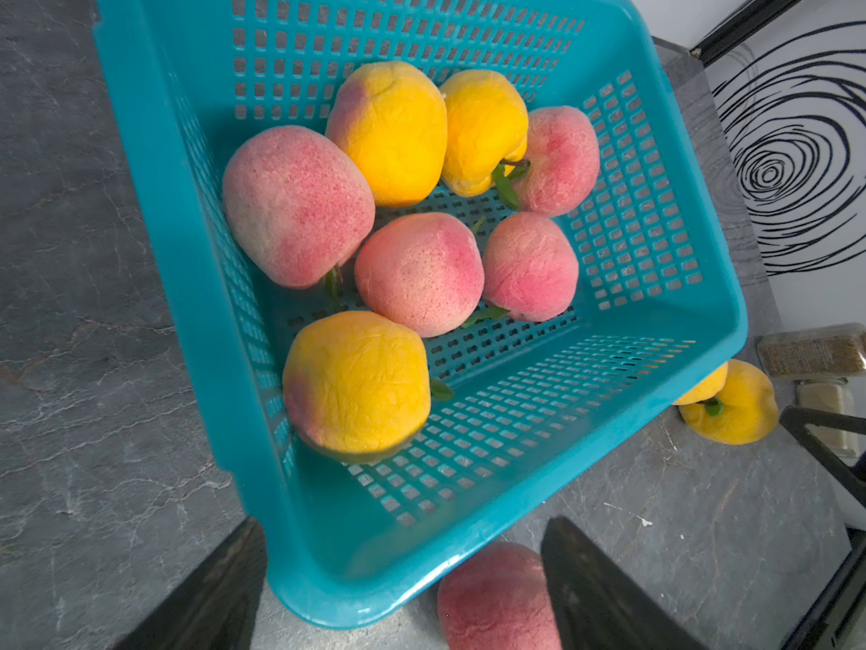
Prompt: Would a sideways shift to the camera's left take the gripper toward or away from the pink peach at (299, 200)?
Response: Toward.

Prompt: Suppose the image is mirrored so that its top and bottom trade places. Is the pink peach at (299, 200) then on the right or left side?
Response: Left.

